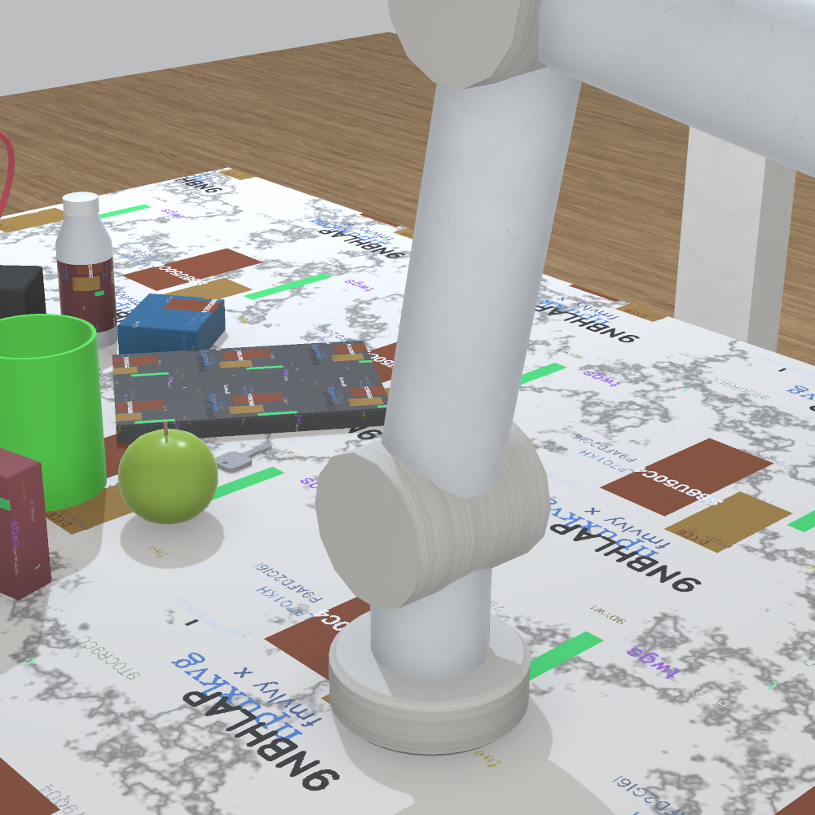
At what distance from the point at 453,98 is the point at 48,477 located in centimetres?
51.3

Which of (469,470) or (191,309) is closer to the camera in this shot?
(469,470)

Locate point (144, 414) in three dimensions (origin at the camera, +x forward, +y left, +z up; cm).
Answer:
(125.7, 20.2, -0.5)

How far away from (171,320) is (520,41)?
764 mm

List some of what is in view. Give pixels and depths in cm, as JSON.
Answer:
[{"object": "box", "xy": [172, 324], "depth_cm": 139.0}, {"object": "book", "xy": [248, 390], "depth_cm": 130.1}]

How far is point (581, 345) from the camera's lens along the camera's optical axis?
1438mm

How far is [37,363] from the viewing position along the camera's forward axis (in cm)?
109.5

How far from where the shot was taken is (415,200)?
4.999 meters

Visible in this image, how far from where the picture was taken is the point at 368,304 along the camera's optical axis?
1.529m

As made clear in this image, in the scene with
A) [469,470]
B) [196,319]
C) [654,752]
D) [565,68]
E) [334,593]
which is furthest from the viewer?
[196,319]

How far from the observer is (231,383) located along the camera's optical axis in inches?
51.74

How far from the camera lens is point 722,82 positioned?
24.17 inches

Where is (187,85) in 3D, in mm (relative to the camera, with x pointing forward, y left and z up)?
(6406, 865, 1265)

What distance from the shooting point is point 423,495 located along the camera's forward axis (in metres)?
0.828

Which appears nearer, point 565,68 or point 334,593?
point 565,68

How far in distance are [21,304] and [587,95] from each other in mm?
5132

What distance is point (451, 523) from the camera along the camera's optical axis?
2.739 feet

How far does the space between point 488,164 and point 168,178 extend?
457.2cm
